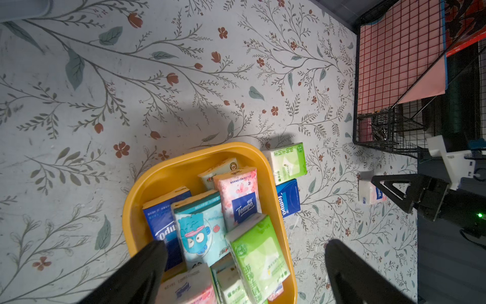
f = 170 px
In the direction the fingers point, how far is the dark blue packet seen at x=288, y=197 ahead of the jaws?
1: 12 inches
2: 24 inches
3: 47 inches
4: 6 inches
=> 4
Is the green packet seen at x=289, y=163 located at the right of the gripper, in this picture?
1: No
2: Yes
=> 2
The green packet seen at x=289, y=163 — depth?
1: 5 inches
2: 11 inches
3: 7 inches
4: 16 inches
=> 2
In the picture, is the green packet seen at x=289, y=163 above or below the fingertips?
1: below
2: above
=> 2
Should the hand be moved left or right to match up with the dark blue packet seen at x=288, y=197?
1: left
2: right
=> 2
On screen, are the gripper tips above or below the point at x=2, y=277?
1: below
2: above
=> 2
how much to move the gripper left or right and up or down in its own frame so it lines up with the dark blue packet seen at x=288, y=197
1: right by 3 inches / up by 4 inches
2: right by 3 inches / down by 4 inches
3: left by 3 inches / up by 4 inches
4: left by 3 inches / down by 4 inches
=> 2
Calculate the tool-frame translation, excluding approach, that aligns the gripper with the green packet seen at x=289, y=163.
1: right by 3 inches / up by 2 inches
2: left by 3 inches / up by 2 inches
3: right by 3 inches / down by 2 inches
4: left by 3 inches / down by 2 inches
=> 3
